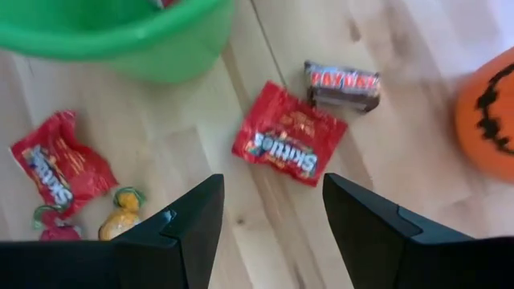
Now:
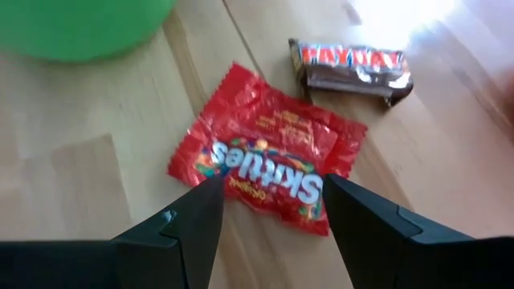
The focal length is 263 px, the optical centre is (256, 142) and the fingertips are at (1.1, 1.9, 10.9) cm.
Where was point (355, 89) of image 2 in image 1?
[342, 103]
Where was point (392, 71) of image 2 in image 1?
[368, 91]
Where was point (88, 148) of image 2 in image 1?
[184, 134]
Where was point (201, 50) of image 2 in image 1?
[245, 67]
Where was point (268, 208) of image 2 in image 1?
[285, 171]
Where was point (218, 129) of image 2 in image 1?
[258, 125]
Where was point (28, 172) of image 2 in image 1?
[155, 147]
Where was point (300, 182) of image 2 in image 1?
[304, 158]
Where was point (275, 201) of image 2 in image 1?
[289, 168]
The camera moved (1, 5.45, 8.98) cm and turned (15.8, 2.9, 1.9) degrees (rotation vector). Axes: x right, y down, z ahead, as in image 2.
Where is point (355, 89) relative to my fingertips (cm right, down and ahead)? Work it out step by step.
Match in image 1: (342, 103)
Lens distortion: small
Corrected for the turn = (342, 103) rotated by (-15.8, -2.9, -1.9) degrees = (327, 173)
Parallax in y = 173 - 89 = 84 px
Pixels from centre = 173 - 142 = 31 px
Depth = (focal length · move down - pixels from centre · move ahead) / parallax = (263 · 5.45 - 31 · 8.98) / 84 = (1433.35 - 278.38) / 84 = 1154.97 / 84 = 13.7 cm
Right of the camera = (x - centre x) · depth / focal length = (355 - 256) · 13.7 / 263 = 5.2 cm
Down from the camera = (y - centre y) · depth / focal length = (89 - 142) · 13.7 / 263 = -2.8 cm
Offset = (right, down, depth) - fingertips = (5.2, -2.8, 13.7) - (1.1, 1.9, 10.9) = (4.1, -4.7, 2.8) cm
Between the fingers? no
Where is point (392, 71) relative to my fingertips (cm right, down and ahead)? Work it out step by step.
Match in image 1: (368, 91)
Lens distortion: small
Corrected for the turn = (368, 91) rotated by (-15.8, -2.9, -1.9) degrees = (350, 161)
Parallax in y = 161 - 71 = 90 px
Pixels from centre = 161 - 142 = 19 px
Depth = (focal length · move down - pixels from centre · move ahead) / parallax = (263 · 5.45 - 19 · 8.98) / 90 = (1433.35 - 170.62) / 90 = 1262.73 / 90 = 14.0 cm
Right of the camera = (x - centre x) · depth / focal length = (392 - 256) · 14.0 / 263 = 7.2 cm
Down from the camera = (y - centre y) · depth / focal length = (71 - 142) · 14.0 / 263 = -3.8 cm
Offset = (right, down, depth) - fingertips = (7.2, -3.8, 14.0) - (1.1, 1.9, 10.9) = (6.1, -5.7, 3.1) cm
Between the fingers? no
